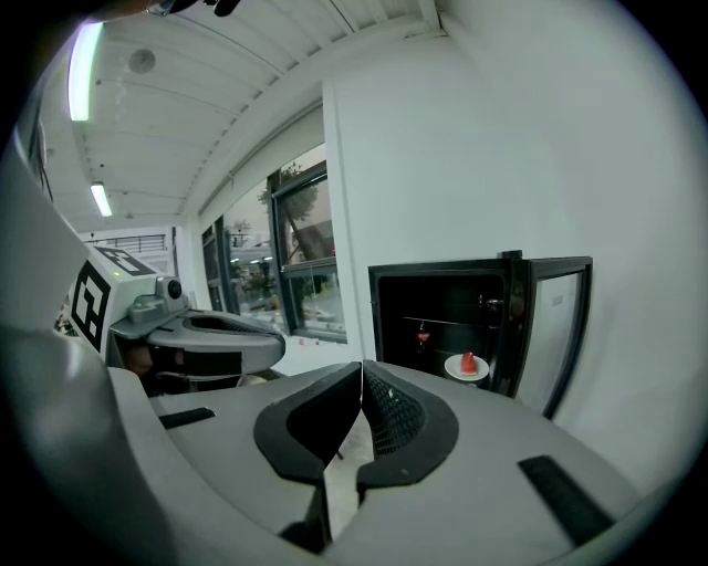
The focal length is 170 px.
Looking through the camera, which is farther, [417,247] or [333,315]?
[333,315]

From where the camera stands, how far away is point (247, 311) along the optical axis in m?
2.192

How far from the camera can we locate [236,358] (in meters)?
0.097

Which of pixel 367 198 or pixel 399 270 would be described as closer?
pixel 399 270

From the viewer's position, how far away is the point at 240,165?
1.622 metres

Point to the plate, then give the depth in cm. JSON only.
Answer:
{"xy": [453, 366], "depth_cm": 50.0}

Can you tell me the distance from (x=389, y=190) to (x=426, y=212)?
216mm

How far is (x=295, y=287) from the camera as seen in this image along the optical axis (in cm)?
161.7

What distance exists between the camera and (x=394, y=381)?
7.7 centimetres

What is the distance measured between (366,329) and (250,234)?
6.048 feet

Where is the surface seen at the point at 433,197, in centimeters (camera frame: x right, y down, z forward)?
(32.0, -39.2, 68.3)

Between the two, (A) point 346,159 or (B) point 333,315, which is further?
(B) point 333,315

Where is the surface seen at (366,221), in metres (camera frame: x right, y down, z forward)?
(0.021, -0.323, 0.850)

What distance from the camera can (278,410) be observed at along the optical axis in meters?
0.048

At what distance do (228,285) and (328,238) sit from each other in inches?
86.40

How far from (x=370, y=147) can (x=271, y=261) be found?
146.8cm

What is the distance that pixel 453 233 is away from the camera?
0.672 meters

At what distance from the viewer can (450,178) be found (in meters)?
0.629
